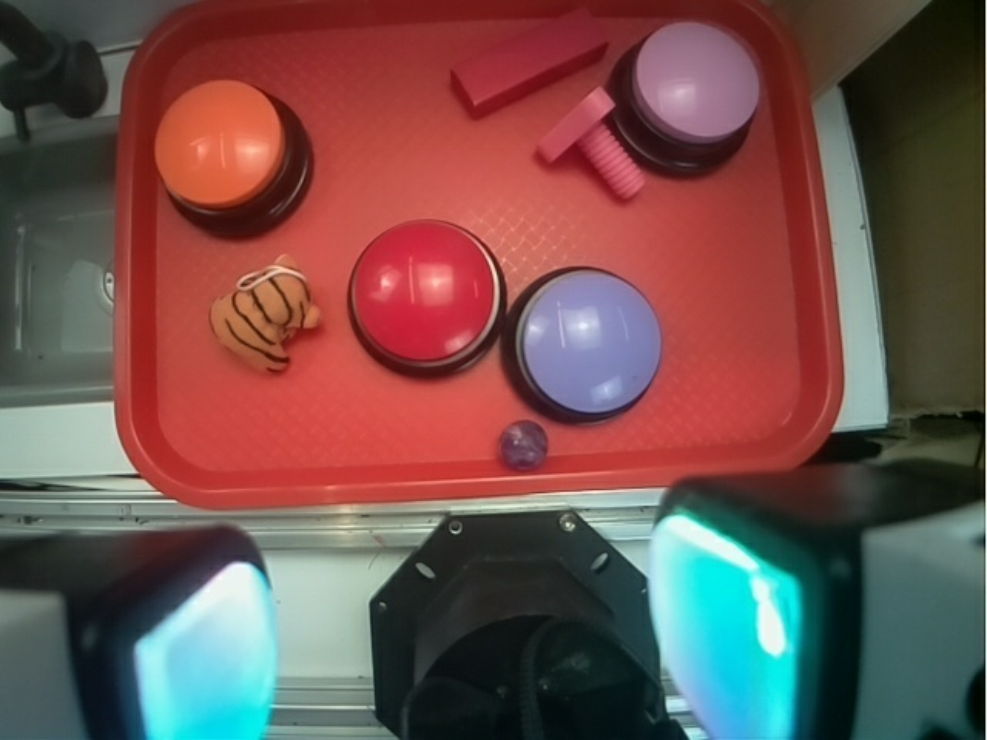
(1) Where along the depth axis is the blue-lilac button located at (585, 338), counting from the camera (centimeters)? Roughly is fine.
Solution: 26 cm.
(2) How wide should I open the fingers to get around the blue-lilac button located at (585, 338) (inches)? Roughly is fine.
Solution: 3 in.
